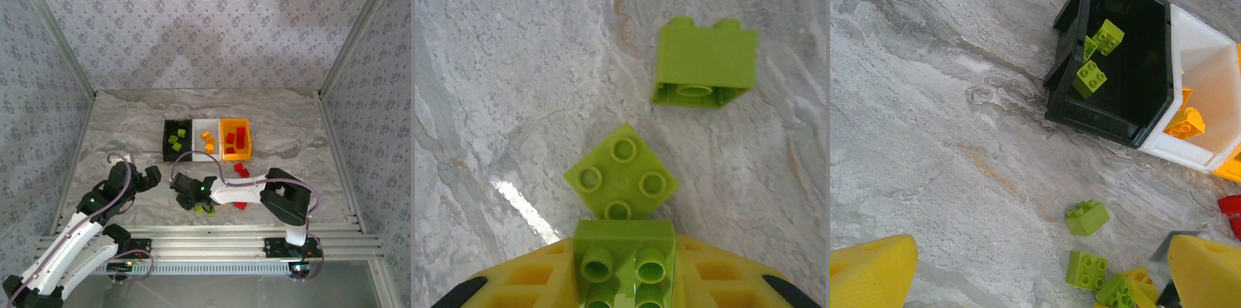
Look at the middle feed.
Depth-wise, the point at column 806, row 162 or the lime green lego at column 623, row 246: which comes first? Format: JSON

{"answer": "lime green lego at column 623, row 246"}

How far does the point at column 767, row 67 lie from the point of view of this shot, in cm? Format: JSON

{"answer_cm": 11.0}

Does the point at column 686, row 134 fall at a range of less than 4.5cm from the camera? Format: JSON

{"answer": false}

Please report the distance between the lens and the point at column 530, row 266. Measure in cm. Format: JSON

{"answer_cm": 7.1}

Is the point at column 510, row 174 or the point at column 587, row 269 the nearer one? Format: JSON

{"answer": "point at column 587, row 269"}

